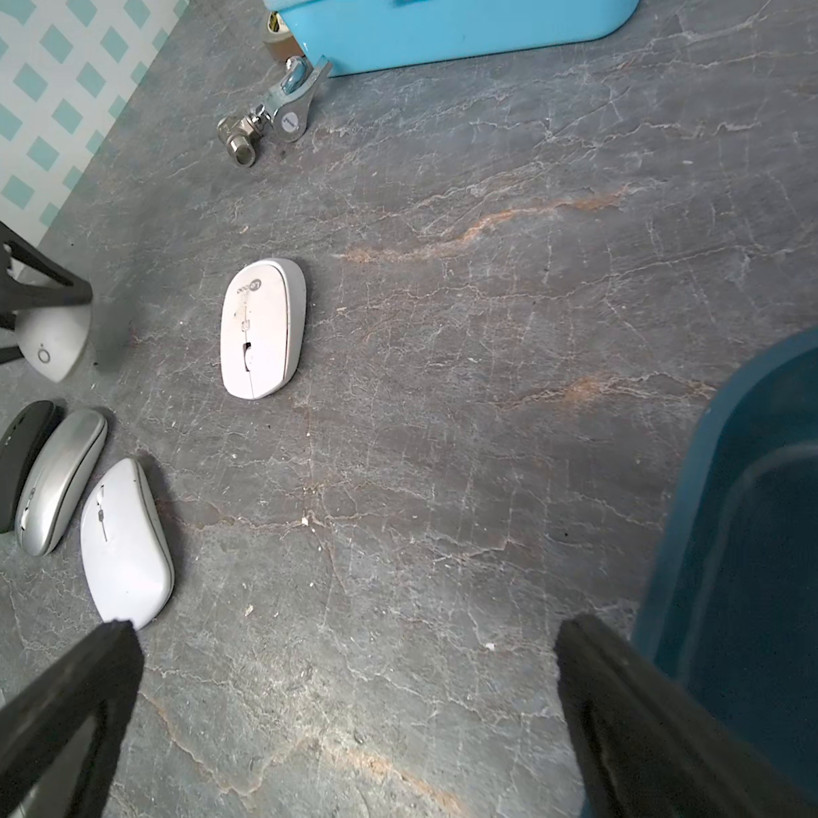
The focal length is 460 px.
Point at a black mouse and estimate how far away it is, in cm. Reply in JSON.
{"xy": [36, 418], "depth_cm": 40.2}
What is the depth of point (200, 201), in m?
0.439
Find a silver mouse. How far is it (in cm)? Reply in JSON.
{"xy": [68, 455], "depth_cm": 35.7}
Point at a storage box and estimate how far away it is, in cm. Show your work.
Location: (368, 35)
Opposite edges: (295, 37), (601, 37)
Size in pixels = 601 - 295 = 306 px
Physical size ≈ 22.7 cm
Distance from the camera = focal length * physical size / size in pixels = 460 * 22.7 / 306 = 34.1 cm
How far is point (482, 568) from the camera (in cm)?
20.4
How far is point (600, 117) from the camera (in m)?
0.257
